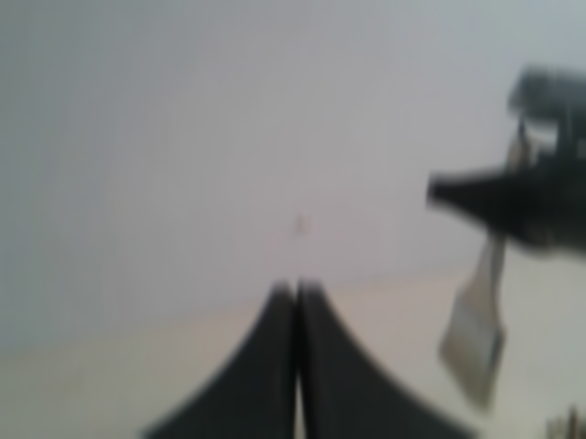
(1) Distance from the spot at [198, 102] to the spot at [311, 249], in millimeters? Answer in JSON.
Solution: {"result_mm": 311}
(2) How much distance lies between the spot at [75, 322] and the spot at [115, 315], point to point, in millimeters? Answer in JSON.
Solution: {"result_mm": 64}
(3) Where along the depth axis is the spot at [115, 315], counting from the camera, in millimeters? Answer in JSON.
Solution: {"result_mm": 765}
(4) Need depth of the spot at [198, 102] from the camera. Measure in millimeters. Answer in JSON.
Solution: {"result_mm": 688}
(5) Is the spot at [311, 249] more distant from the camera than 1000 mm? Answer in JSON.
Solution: {"result": false}
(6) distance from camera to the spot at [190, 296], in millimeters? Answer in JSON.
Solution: {"result_mm": 778}
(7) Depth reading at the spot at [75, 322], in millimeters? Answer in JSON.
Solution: {"result_mm": 757}
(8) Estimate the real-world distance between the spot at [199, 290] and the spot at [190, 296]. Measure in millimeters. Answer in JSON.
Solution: {"result_mm": 18}
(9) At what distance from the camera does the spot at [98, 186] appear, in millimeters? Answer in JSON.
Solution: {"result_mm": 702}
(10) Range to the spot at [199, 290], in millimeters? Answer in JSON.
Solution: {"result_mm": 777}
